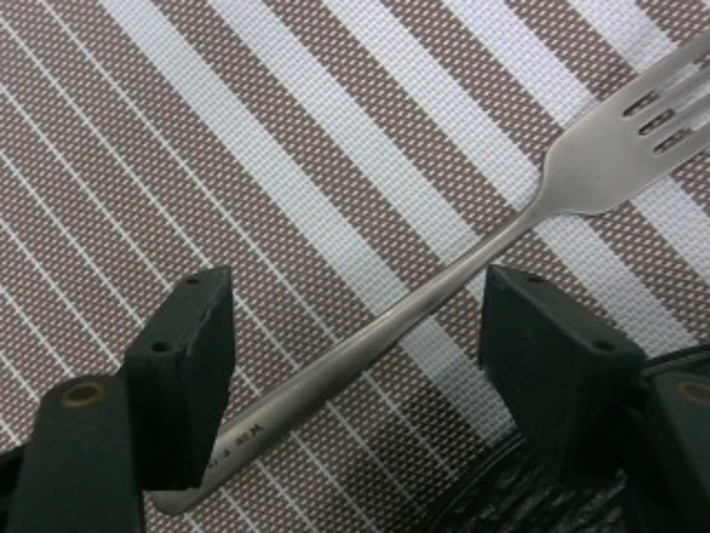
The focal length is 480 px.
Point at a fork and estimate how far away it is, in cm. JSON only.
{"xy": [631, 138], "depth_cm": 12.0}
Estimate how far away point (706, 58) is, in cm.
12.0
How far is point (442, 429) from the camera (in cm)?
12.6
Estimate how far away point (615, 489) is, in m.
0.091
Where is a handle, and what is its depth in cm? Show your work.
Location: (271, 416)
Edge pixels: (156, 505), (541, 213)
Span in the image = sqrt((541 - 156)^2 + (505 - 213)^2) = 483 px
Real span ≈ 12.4 cm
Distance = focal length * real span / span in the image = 480 * 12.4 / 483 = 12.3 cm
